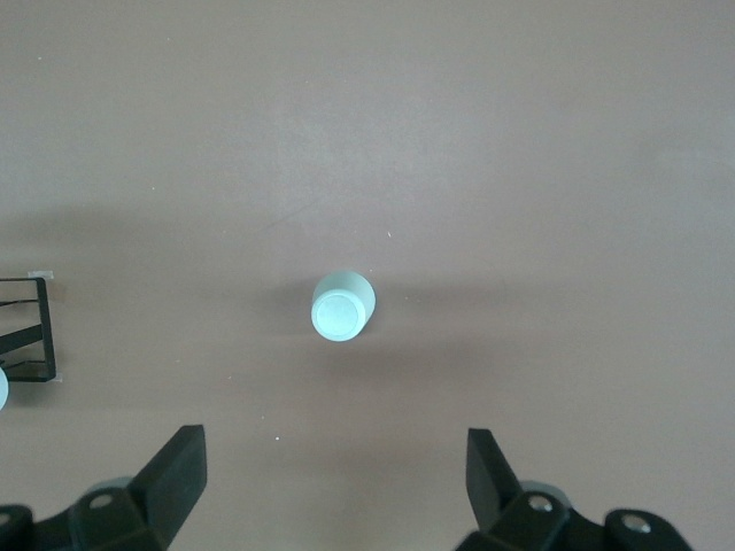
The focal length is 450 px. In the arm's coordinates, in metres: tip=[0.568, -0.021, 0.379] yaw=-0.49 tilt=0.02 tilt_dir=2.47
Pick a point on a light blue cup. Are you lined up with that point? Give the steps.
Light blue cup: at (342, 303)
Where the gripper would land: (363, 299)
Error right in the image ≈ -0.021 m
Error up in the image ≈ -0.001 m
Image right, in the arm's axes = (cos(yaw), sin(yaw)) = (cos(-0.49), sin(-0.49)) = (0.882, -0.471)
Image up, in the arm's axes = (-sin(yaw), cos(yaw)) = (0.471, 0.882)
Move = error right · image right + error up · image up = -0.021 · (0.882, -0.471) + (-0.001) · (0.471, 0.882) = (-0.019, 0.009) m
Goal = tip + move = (0.568, -0.021) + (-0.019, 0.009) = (0.549, -0.012) m
Distance to move = √((-0.019)² + 0.009²) = 0.021 m
Lined up (within 0.02 m)? 0.021 ≥ 0.02, so no
